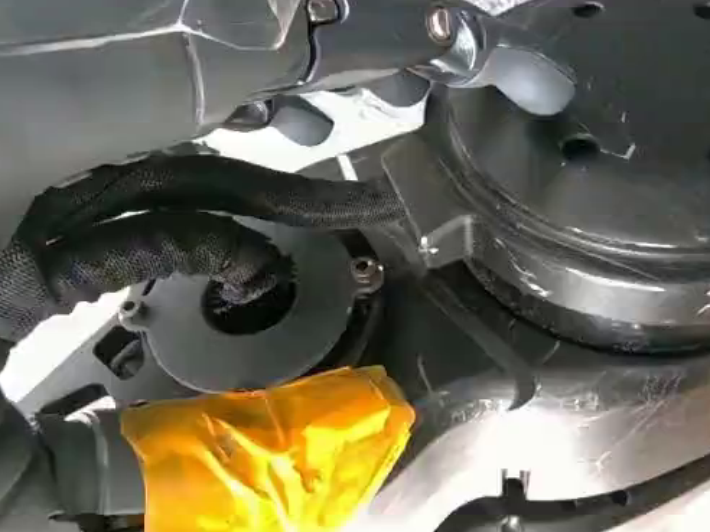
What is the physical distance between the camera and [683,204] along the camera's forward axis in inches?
4.29

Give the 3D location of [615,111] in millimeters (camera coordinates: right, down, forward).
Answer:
(53, -31, 121)

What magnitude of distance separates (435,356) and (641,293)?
5.2cm

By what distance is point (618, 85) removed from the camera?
0.124 metres

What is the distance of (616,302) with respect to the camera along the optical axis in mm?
116

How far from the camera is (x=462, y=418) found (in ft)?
0.470

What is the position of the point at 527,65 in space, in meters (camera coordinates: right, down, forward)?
(0.034, -0.040, 0.120)

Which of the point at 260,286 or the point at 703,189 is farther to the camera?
the point at 260,286

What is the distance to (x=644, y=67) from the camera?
12.4cm

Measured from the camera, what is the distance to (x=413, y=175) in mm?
136

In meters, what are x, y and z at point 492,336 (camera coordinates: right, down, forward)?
(0.033, 0.017, 0.145)

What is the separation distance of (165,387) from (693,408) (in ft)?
0.413

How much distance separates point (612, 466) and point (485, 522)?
10.7 centimetres

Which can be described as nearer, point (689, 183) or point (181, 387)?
point (689, 183)

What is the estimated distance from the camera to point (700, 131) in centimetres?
11.4

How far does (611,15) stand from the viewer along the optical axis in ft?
0.442

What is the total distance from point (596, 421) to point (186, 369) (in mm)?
96

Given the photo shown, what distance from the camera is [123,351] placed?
0.159m

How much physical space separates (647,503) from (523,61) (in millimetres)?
202
